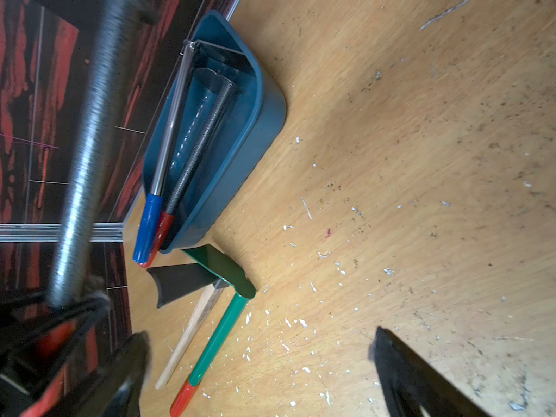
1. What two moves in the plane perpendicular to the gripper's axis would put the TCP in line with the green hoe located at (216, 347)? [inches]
2.6 to the left; 11.1 down
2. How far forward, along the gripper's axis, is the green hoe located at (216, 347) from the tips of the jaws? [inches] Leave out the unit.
7.6
